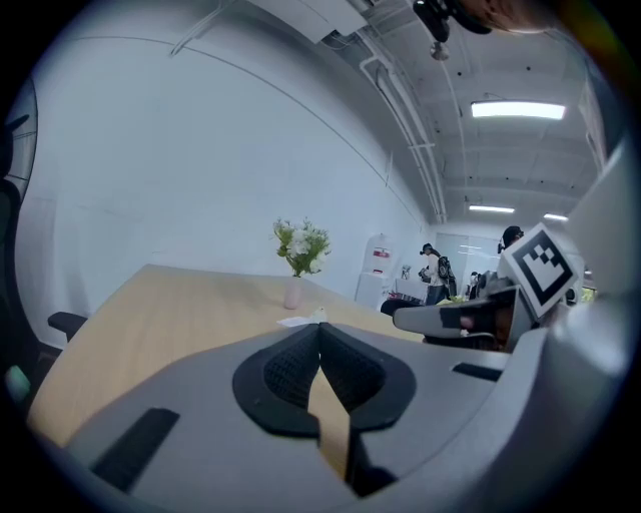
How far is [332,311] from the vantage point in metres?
0.597

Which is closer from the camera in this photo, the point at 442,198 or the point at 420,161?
the point at 420,161

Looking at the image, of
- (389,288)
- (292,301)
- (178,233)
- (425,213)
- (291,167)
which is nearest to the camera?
(292,301)

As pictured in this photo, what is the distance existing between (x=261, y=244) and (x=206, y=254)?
12.77 inches

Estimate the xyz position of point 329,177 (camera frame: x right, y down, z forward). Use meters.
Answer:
(0.083, -0.631, 1.179)

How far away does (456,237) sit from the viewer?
342.4 cm

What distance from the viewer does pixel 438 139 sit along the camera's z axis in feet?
6.793

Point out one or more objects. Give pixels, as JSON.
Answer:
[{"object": "pack", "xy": [299, 322]}]

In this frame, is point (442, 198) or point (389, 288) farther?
point (442, 198)

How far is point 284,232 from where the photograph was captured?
19.85 inches

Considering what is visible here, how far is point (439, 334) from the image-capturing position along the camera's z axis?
106mm

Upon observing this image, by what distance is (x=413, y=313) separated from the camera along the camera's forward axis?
0.421 feet

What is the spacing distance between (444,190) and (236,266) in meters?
4.213

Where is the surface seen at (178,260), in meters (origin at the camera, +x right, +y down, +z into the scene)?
(-0.716, 0.033, 0.608)

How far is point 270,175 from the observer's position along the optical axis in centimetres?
86.7

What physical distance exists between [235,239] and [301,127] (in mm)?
944

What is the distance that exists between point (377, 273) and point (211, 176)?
1.646 metres

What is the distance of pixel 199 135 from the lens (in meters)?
0.548
